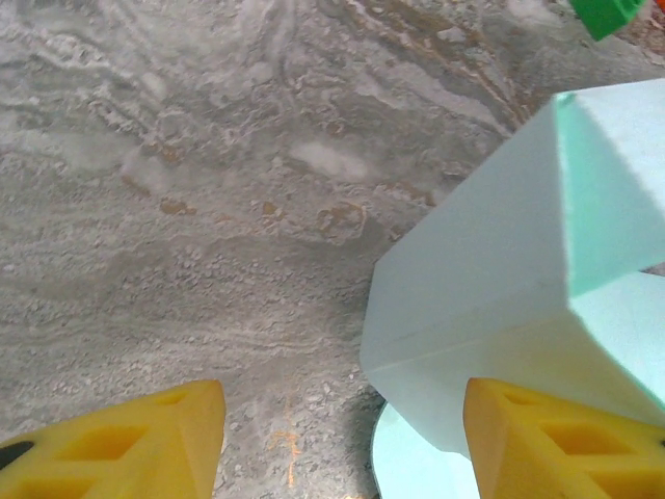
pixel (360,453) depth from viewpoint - 15.9 centimeters
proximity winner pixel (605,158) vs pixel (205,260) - pixel (605,158)
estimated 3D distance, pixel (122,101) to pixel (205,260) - 6.3 centimeters
